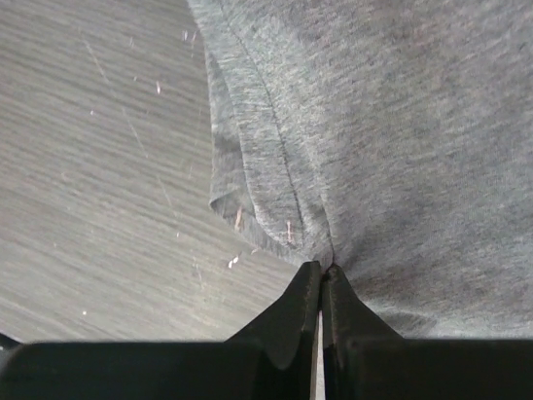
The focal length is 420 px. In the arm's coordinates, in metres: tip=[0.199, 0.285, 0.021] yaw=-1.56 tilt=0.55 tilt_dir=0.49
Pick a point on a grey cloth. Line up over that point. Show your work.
Grey cloth: at (479, 143)
Where the gripper would land: (325, 263)
Offset right in the image ≈ 0.049 m
Offset up in the image ≈ 0.047 m
Image right, in the arm's axes = (cos(yaw), sin(yaw)) = (cos(-1.56), sin(-1.56)) = (0.011, -1.000)
Image up, in the arm's axes = (-sin(yaw), cos(yaw)) = (1.000, 0.011)
Move = offset right * image right + offset up * image up = 0.049 * (0.011, -1.000) + 0.047 * (1.000, 0.011) = (0.048, -0.048) m
New position = tip + move = (0.199, 0.285) + (0.048, -0.048) = (0.247, 0.237) m
Distance to move = sqrt(0.048^2 + (-0.048)^2) = 0.068 m
Lined up before moving (within 0.02 m)? 0.068 >= 0.02, so no
